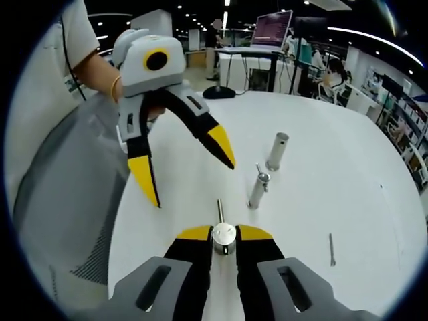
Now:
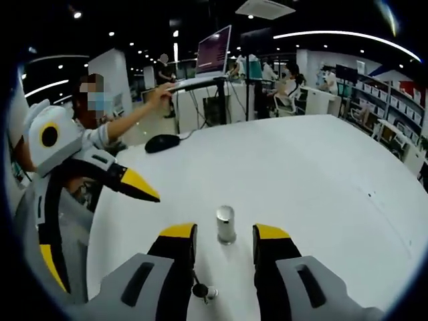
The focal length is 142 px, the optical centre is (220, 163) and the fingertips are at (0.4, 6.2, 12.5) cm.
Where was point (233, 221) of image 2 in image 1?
[285, 146]
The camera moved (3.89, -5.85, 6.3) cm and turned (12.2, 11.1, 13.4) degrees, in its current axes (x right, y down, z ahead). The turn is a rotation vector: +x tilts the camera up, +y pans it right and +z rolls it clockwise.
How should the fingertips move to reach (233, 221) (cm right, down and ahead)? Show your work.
In image 1: (285, 146)
Lens distortion: too large to triangulate
Depth by eye ≈ 13.9 cm
Right of the camera ≈ 1.3 cm
Down from the camera ≈ 6.0 cm
From the fingertips = (right, down, depth) - fingertips = (1.3, 6.0, 13.9) - (0.4, 6.2, 12.5) = (0.9, -0.2, 1.4) cm
If I closed now, would that point be between the fingertips? maybe
